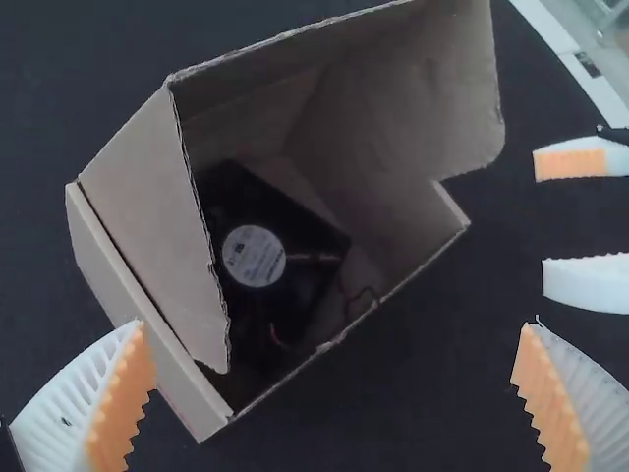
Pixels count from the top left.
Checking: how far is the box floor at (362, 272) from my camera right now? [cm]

36.3 centimeters

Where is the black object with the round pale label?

It is inside the cardboard box.

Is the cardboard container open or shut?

Open

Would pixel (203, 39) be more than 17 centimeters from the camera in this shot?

yep

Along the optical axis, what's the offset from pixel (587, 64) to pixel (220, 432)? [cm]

-40.6 centimeters

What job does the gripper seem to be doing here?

Possibly unpacking or packing a fan

